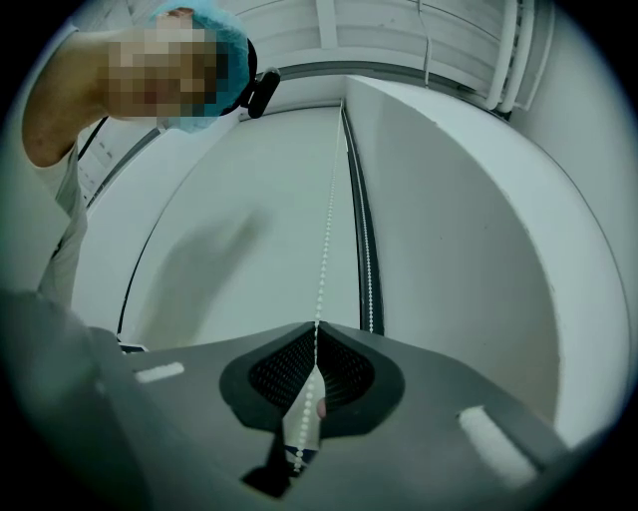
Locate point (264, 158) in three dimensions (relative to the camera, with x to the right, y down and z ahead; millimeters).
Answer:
(-195, -337, 464)

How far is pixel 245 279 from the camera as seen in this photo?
0.870 feet

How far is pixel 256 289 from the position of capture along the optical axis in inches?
10.04

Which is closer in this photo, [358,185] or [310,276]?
[310,276]

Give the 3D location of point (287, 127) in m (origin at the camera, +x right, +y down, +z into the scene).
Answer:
(-0.156, -0.612, 0.597)

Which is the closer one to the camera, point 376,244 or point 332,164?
point 376,244

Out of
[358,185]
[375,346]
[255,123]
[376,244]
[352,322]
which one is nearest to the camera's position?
[375,346]

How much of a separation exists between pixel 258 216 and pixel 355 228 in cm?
22.2

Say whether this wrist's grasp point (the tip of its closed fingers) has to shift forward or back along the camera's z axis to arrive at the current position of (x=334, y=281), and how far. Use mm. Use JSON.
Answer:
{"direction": "forward", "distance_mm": 145}

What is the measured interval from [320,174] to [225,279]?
0.350 metres

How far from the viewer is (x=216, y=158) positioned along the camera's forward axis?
535 mm

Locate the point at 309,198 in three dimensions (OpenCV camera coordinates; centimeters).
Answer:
(-2.5, -13.3, 34.7)

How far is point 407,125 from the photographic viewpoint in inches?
4.72

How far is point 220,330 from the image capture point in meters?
0.223

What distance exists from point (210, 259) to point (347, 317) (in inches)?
12.00

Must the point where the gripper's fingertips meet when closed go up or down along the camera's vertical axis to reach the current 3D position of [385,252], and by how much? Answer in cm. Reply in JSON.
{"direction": "up", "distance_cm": 5.6}

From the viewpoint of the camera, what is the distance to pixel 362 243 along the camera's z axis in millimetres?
287

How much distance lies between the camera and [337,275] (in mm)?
256

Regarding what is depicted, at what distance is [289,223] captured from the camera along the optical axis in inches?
12.47

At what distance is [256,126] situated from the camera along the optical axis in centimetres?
67.5

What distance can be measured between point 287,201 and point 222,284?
0.235m

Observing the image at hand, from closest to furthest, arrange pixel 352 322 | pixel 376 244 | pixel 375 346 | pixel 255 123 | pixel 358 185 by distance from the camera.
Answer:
pixel 375 346, pixel 352 322, pixel 376 244, pixel 358 185, pixel 255 123

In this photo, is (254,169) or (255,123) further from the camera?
(255,123)

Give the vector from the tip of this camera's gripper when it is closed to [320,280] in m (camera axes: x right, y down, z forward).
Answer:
(0.008, -0.007, 0.148)

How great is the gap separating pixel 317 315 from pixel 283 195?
293mm

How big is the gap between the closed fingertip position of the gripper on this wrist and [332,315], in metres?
0.130

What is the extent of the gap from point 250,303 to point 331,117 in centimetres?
90.4
